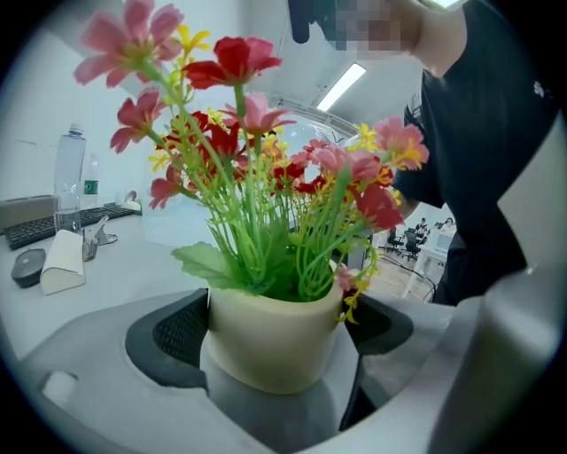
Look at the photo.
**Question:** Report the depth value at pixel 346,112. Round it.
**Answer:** Roughly 249 cm.

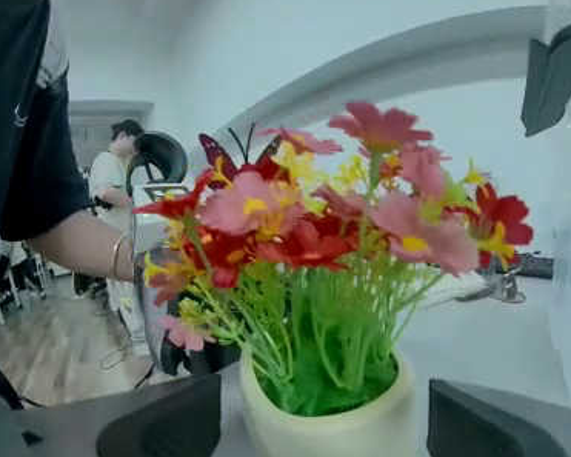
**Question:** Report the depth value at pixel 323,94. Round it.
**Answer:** Roughly 107 cm.

